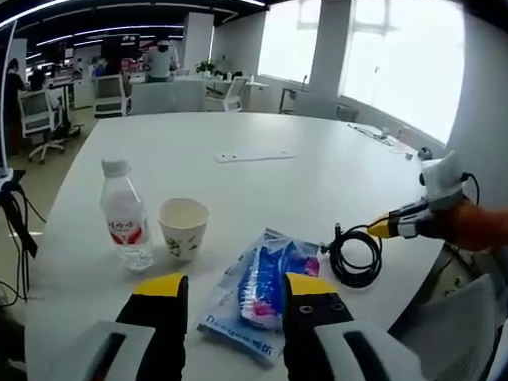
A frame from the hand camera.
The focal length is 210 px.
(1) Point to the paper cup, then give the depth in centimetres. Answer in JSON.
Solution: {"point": [183, 228], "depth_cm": 25.8}
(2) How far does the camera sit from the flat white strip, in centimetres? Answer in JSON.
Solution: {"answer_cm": 66.4}
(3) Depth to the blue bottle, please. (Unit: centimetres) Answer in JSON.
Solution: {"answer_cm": null}
